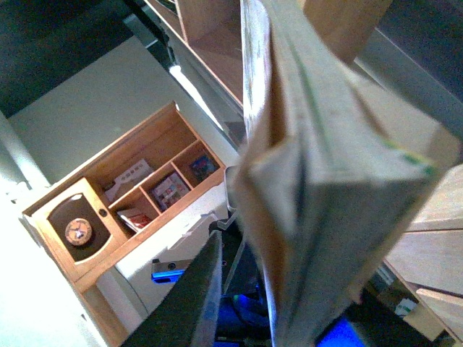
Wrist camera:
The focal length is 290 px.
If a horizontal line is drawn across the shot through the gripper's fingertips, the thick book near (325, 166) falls above it.
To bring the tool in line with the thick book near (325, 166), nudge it right.
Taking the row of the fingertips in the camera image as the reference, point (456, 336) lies below it.
